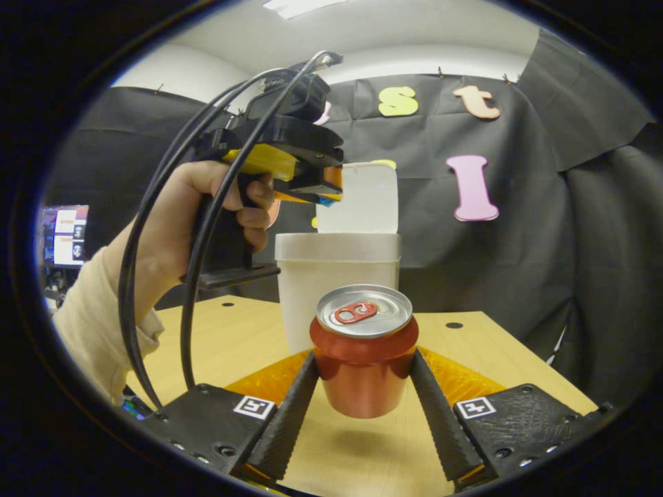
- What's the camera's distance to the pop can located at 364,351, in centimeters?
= 9.5
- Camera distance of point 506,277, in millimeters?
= 587
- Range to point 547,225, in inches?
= 19.9
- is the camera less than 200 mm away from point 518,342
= no
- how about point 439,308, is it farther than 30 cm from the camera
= yes
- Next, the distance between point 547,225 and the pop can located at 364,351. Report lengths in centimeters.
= 87.1
